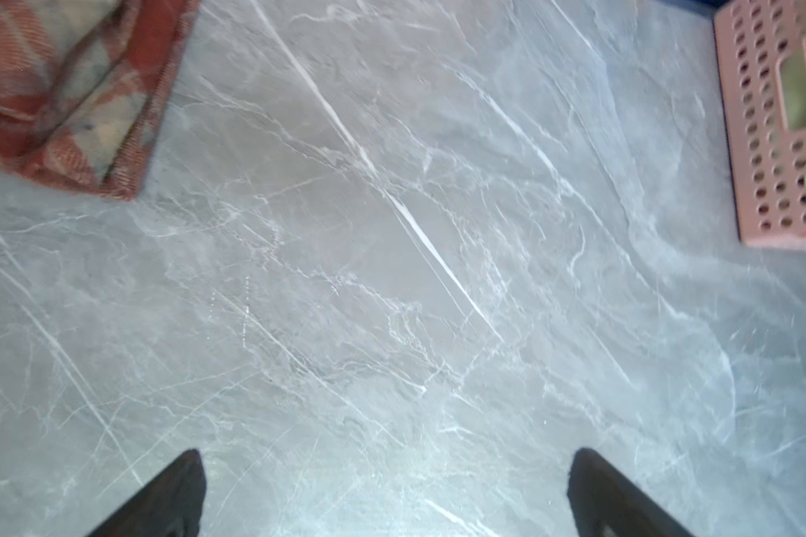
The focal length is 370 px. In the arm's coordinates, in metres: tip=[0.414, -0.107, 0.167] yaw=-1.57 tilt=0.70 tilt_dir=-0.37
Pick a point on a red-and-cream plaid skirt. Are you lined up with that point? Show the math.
Red-and-cream plaid skirt: at (15, 48)
Spot straight below the gripper: (316, 388)
Offset right in the picture ≈ -0.144 m
Offset up in the picture ≈ 0.151 m
Picture right, in the arm's axes = (cos(yaw), sin(yaw)) = (cos(-1.57), sin(-1.57)) = (0.001, -1.000)
Picture up, in the arm's axes = (-sin(yaw), cos(yaw)) = (1.000, 0.001)
Move = offset right * picture right + offset up * picture up = -0.144 * (0.001, -1.000) + 0.151 * (1.000, 0.001) = (0.151, 0.144) m
New position = tip + move = (0.414, -0.107) + (0.151, 0.144) = (0.565, 0.037) m
Distance to move = sqrt(0.151^2 + 0.144^2) = 0.209 m
Lined up (within 0.02 m)? 0.209 >= 0.02, so no
